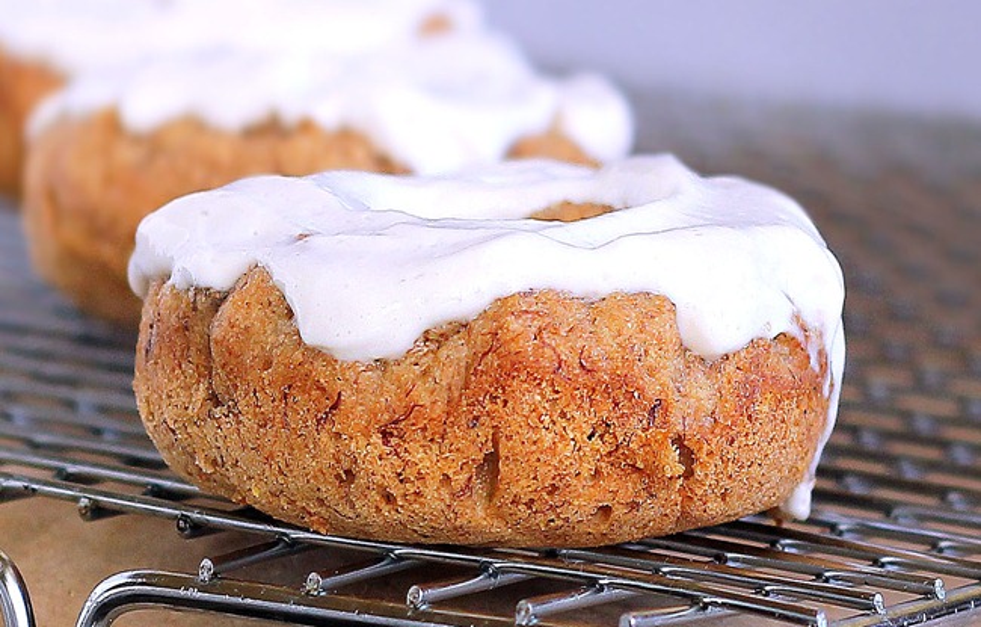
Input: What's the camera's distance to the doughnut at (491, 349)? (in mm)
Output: That's 254 mm.
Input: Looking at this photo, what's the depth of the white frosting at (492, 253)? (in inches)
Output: Approximately 10.0 in.
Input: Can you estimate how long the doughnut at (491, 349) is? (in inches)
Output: About 3.2 in, I think.
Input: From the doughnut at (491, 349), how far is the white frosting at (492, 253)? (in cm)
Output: Estimated: 1.1 cm.
